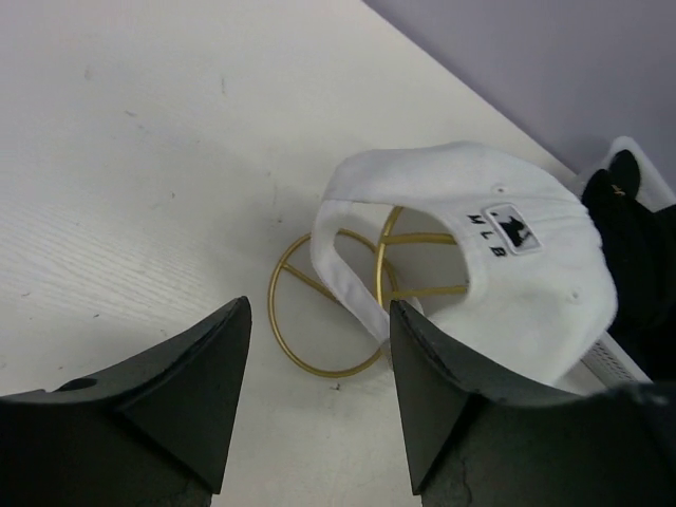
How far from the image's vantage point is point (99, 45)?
1.091 ft

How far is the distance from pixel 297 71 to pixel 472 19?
0.706 feet

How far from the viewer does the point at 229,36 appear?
1.273ft

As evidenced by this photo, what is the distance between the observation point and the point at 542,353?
19.3 cm

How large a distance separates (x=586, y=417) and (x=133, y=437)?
63 mm

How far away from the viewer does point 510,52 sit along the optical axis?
48.8 cm

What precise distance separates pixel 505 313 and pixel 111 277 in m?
0.282

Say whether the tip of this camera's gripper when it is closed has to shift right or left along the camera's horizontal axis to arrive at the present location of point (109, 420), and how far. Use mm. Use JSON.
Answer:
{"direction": "left", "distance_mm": 27}

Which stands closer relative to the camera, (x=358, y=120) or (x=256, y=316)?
(x=256, y=316)

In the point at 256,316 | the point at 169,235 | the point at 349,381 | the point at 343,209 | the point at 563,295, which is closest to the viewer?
the point at 563,295

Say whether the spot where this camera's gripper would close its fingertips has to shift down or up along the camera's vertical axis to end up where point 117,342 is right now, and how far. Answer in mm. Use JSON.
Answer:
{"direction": "down", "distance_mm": 47}

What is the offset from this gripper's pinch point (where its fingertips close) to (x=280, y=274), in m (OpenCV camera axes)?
(-0.046, -0.002, 0.235)

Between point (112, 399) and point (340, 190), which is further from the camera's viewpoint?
point (340, 190)

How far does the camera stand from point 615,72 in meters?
0.468

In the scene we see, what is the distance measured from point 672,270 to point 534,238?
32.8 cm

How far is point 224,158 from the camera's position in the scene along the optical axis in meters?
0.371

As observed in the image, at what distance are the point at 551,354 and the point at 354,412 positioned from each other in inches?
9.84

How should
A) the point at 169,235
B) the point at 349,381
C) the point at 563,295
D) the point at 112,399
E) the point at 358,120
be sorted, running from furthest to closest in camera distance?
the point at 358,120, the point at 349,381, the point at 169,235, the point at 563,295, the point at 112,399

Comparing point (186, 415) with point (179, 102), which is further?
point (179, 102)

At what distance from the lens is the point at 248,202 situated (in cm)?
37.8

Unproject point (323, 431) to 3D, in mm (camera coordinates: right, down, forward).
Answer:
(-11, 161, 386)

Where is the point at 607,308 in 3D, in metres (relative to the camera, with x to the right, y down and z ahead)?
(0.131, 0.024, 0.198)

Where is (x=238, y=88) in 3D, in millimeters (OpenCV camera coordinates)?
(-91, -159, 386)

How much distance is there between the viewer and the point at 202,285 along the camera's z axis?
0.349 meters

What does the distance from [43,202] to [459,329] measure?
303 mm

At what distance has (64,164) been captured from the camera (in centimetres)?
31.1

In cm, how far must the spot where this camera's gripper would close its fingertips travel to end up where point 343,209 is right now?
8.1
